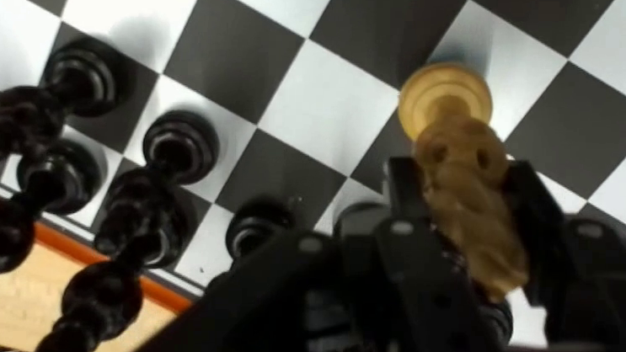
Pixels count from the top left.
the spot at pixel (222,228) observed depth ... 25 cm
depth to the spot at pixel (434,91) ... 19 cm
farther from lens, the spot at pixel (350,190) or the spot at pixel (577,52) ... The spot at pixel (350,190)
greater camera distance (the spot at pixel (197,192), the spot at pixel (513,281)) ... The spot at pixel (197,192)
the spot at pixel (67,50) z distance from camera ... 22 cm
